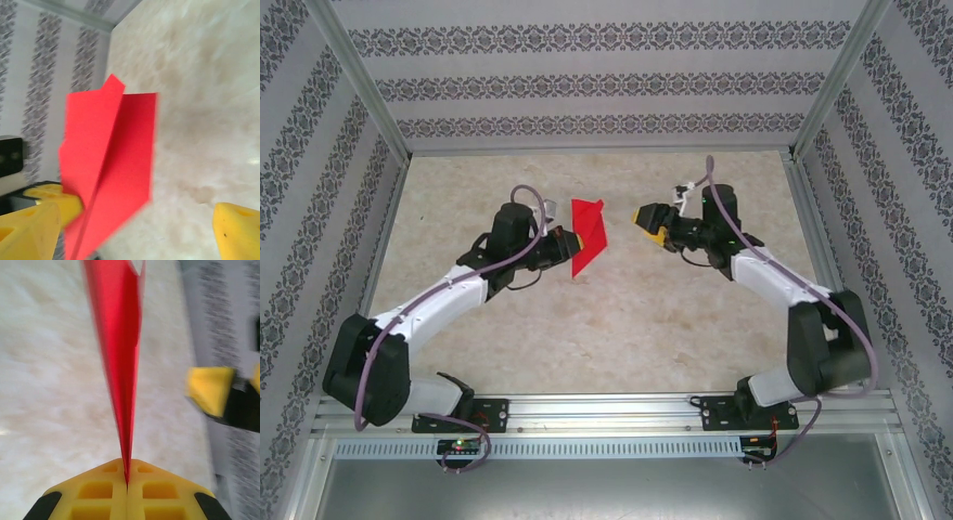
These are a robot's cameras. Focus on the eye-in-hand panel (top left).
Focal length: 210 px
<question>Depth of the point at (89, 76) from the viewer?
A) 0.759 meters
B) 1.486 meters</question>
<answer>A) 0.759 meters</answer>
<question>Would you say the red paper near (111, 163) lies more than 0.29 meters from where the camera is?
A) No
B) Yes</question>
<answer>A) No</answer>
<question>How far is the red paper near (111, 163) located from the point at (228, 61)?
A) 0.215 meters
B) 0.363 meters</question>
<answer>A) 0.215 meters</answer>
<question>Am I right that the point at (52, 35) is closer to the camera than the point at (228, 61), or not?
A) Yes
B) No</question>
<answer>B) No</answer>
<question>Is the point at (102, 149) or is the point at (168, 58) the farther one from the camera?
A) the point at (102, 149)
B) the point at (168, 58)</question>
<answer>B) the point at (168, 58)</answer>
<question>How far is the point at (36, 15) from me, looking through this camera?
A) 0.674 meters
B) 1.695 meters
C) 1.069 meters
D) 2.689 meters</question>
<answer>A) 0.674 meters</answer>
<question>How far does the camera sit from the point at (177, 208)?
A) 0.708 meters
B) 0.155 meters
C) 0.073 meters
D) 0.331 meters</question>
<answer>D) 0.331 meters</answer>
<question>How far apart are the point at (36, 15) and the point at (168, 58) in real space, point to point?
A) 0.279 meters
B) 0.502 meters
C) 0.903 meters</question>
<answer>B) 0.502 meters</answer>
